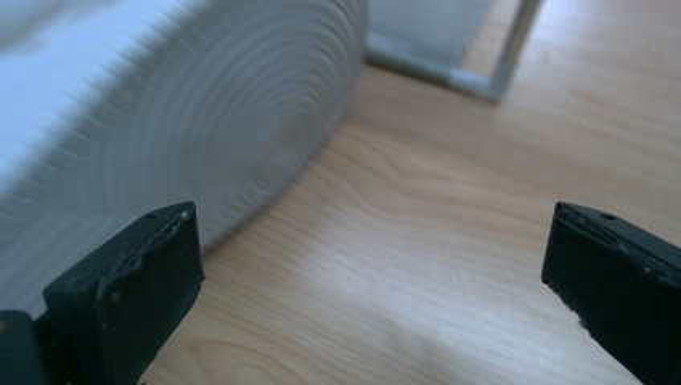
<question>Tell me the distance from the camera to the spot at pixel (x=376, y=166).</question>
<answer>About 19.6cm.</answer>
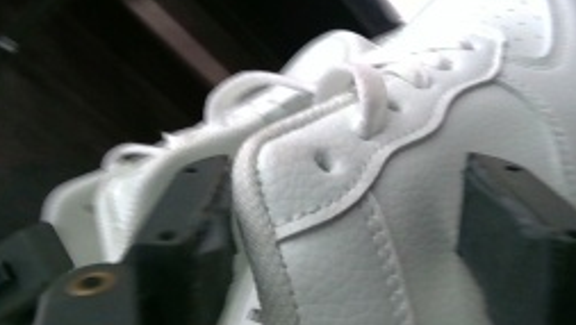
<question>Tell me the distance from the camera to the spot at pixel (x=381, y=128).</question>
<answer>About 10.3cm.</answer>
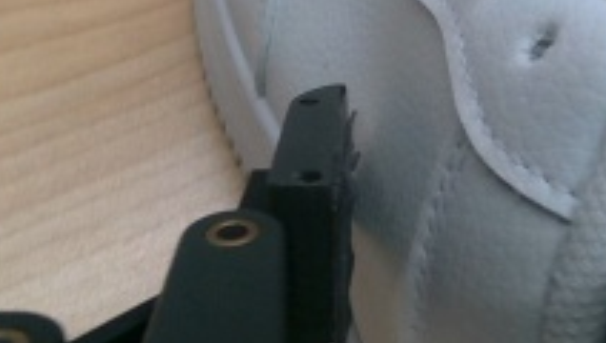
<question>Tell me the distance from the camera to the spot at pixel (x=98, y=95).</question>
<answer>About 16.5cm.</answer>
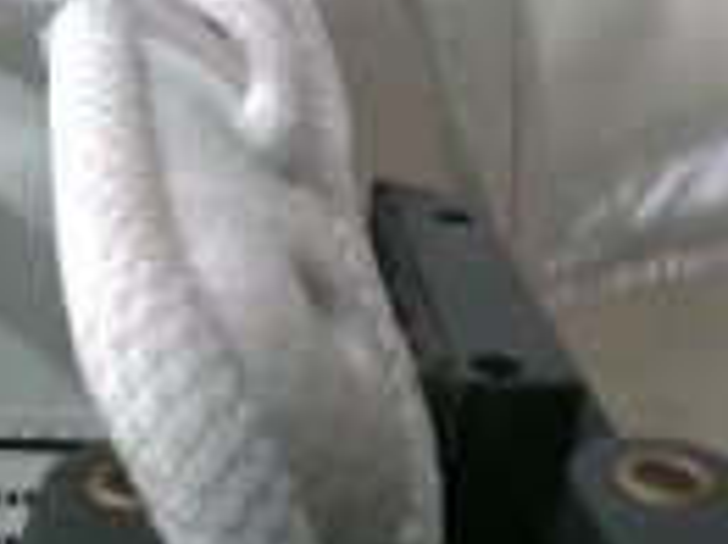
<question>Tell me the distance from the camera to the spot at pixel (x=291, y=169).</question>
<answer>About 8.8cm.</answer>
